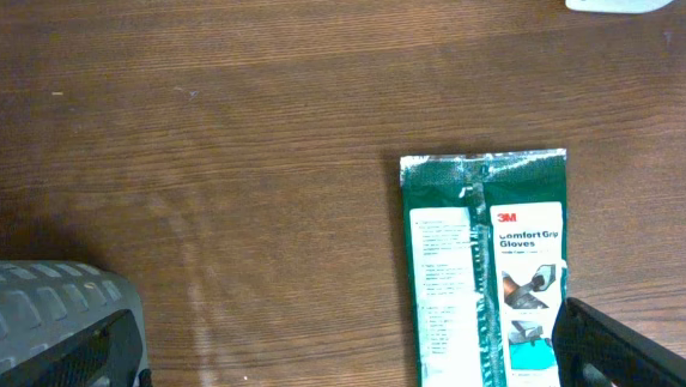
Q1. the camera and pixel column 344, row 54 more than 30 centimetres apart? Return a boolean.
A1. true

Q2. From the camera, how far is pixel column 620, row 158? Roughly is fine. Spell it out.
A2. thirty-five centimetres

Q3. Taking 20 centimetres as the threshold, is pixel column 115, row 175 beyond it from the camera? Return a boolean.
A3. true

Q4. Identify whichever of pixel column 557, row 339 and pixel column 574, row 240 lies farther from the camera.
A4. pixel column 574, row 240

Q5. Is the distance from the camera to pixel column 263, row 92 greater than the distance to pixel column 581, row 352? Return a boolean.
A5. true

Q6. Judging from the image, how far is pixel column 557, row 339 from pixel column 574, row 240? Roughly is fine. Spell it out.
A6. thirty centimetres

